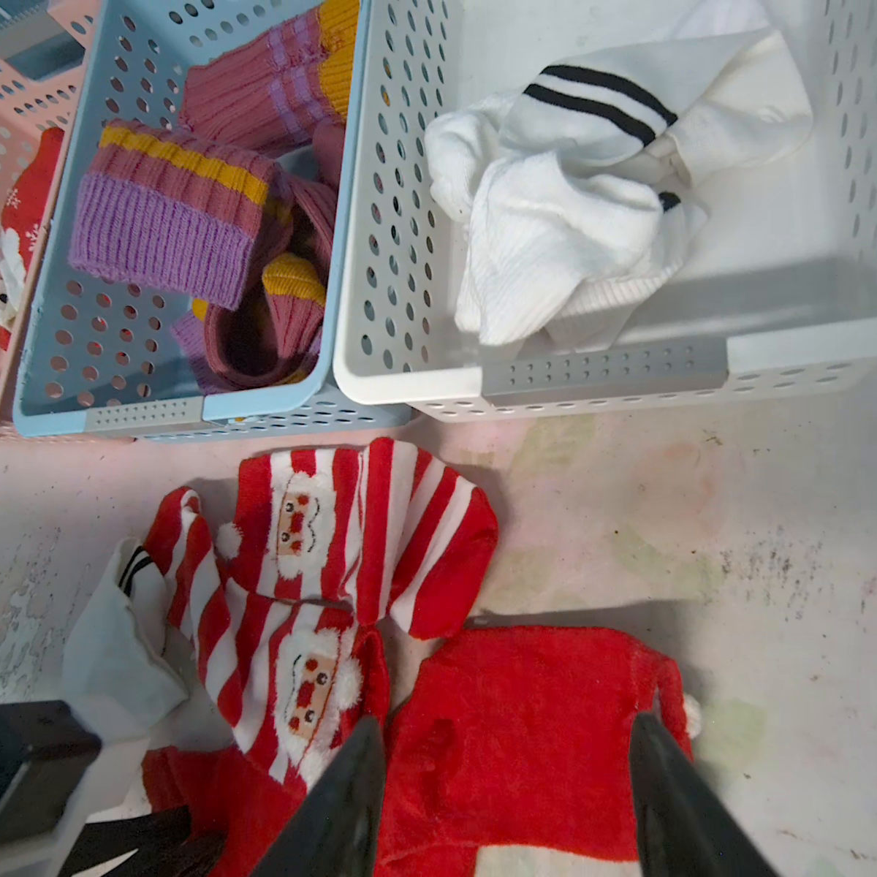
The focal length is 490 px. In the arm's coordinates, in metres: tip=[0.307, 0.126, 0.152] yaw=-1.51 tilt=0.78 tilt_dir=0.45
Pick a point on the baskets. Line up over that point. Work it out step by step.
Baskets: at (794, 242)
Where the gripper would land: (601, 657)
Offset right in the picture ≈ 0.096 m
Offset up in the picture ≈ 0.173 m
Picture right, in the arm's axes = (cos(yaw), sin(yaw)) = (cos(-1.51), sin(-1.51)) = (0.061, -0.998)
Picture up, in the arm's axes = (-sin(yaw), cos(yaw)) = (0.998, 0.061)
Move = offset right × picture right + offset up × picture up = 0.096 × (0.061, -0.998) + 0.173 × (0.998, 0.061) = (0.179, -0.085) m
Target = tip + move = (0.307, 0.126) + (0.179, -0.085) = (0.486, 0.041) m
Length of the move = √(0.179² + (-0.085)²) = 0.198 m
Lined up before the move (within 0.02 m)? 0.198 ≥ 0.02, so no
